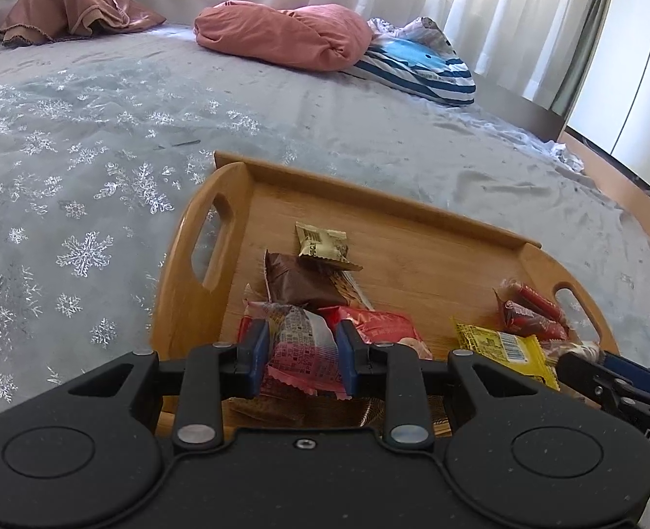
[INFO] range to the small beige packet near (321, 240): 10.3 inches
[INFO] the grey snowflake bedspread near (65, 178) camera depth: 9.4 inches
[INFO] the spot at (164, 292) z-depth: 6.3 inches
[INFO] lens-to-spot at (360, 179) distance: 14.8 inches
[INFO] the spot at (555, 311) depth value: 10.9 inches
